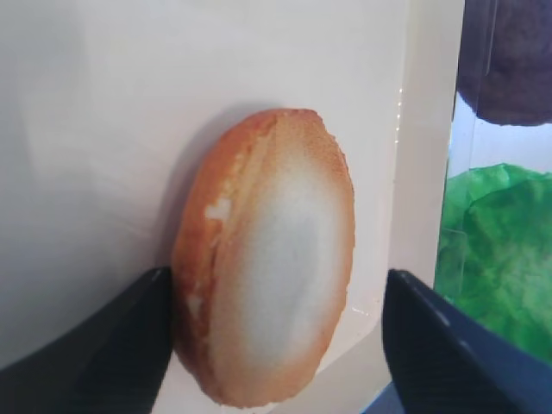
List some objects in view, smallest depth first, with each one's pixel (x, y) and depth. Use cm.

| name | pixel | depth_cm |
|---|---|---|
| brown bread roll | [261, 259] | 11.8 |
| green lettuce | [494, 259] | 25.4 |

